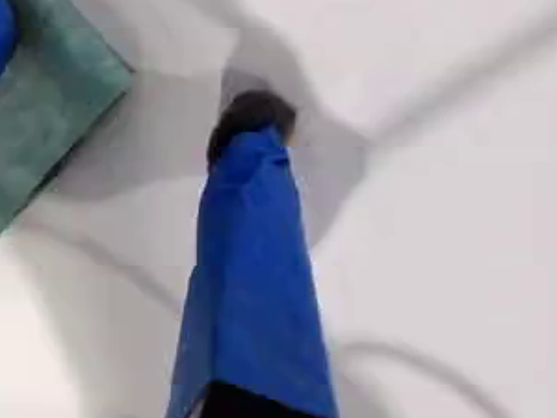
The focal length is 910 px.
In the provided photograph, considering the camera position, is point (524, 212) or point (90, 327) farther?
point (90, 327)

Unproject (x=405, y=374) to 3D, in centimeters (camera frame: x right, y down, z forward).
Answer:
(2.7, 3.5, 19.7)

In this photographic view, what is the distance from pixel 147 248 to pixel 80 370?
0.053 m

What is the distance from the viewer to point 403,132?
0.172 metres

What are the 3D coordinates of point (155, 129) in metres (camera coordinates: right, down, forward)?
(-0.027, -0.017, 0.195)

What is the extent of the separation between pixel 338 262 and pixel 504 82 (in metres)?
0.050

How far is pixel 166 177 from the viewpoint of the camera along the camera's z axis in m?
0.201

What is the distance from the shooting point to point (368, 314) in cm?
19.2

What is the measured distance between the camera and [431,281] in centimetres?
18.4

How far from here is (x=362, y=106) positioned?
17.2cm

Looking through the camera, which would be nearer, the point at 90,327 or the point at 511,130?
the point at 511,130

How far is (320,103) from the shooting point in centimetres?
17.4

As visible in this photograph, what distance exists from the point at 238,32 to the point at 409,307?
0.066 metres

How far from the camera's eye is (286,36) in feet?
0.560

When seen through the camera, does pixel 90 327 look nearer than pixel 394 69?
No

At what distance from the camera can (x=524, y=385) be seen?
0.620ft

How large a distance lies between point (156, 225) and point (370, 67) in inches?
2.68

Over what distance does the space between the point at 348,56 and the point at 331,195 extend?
0.029 metres

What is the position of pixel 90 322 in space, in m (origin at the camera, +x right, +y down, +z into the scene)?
(-0.049, 0.030, 0.236)

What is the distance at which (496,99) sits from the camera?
6.43 inches

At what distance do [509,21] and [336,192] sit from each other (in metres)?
0.046
